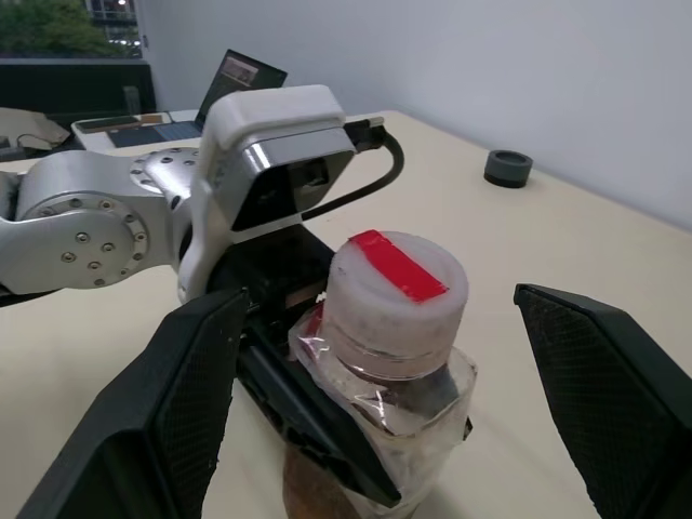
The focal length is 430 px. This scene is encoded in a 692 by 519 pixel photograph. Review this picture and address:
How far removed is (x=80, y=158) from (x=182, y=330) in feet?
0.646

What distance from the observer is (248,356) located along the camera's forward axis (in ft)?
0.546

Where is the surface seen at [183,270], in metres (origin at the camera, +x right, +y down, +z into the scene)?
(-0.073, 0.006, 0.197)

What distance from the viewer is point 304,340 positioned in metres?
0.149

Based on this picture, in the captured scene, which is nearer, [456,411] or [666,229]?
[456,411]

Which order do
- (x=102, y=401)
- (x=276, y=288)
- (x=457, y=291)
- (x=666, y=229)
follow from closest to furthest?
(x=102, y=401)
(x=457, y=291)
(x=276, y=288)
(x=666, y=229)

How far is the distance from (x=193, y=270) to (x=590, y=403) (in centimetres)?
16.1

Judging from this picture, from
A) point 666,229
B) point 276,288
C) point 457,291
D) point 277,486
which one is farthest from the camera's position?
point 666,229

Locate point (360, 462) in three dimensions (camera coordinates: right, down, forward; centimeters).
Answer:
(0.6, 6.3, 13.1)

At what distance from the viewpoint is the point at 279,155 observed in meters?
0.141

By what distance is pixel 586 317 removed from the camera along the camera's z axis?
0.077 m

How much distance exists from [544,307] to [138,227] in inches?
7.88

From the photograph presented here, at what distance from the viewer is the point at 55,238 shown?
0.202 meters

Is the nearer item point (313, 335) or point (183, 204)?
point (313, 335)

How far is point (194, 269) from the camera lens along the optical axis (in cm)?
19.0

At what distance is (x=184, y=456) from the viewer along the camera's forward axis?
0.065 meters

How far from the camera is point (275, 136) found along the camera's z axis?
143 mm

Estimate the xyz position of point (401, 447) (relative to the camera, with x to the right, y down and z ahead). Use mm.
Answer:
(19, 58, 129)

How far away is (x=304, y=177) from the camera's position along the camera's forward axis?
160 millimetres

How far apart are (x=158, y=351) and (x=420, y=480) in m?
0.103

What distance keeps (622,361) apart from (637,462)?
1.5 cm

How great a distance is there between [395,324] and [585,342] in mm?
51

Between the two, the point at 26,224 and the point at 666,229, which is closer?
the point at 26,224
